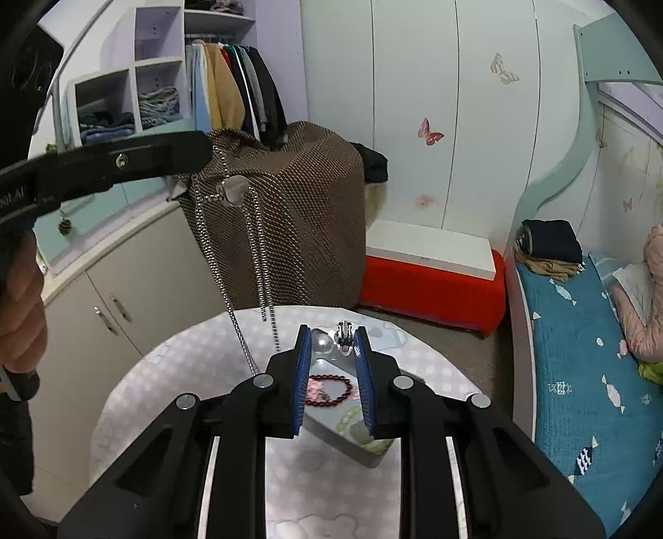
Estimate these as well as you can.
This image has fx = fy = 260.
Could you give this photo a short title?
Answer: Gripper over jewellery in a bedroom
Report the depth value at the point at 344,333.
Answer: about 13.4 cm
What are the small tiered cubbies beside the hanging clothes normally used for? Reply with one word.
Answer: Storage
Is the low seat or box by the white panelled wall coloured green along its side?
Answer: No, it's red
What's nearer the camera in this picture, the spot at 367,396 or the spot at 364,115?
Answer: the spot at 367,396
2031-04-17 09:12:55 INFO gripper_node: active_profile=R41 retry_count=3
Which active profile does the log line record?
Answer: R41
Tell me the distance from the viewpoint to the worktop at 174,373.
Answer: about 31.2 cm
